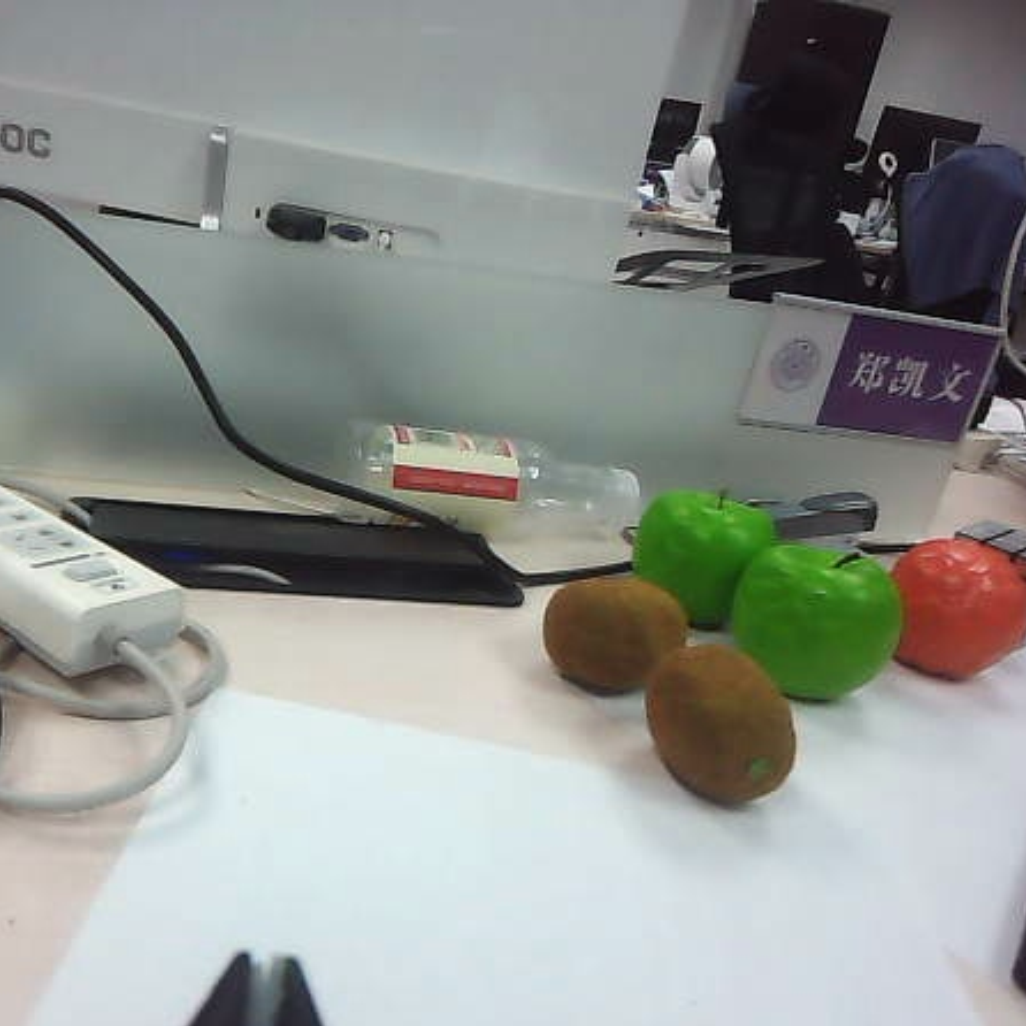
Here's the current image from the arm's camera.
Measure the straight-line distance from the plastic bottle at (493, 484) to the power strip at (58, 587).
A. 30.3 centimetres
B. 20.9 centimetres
A
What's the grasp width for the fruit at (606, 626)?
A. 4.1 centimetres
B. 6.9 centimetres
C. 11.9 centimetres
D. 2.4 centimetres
B
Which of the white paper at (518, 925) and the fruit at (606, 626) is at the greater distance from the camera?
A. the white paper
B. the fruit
B
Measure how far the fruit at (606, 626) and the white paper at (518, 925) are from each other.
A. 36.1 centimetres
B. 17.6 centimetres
B
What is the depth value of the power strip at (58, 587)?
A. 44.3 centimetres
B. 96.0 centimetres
A
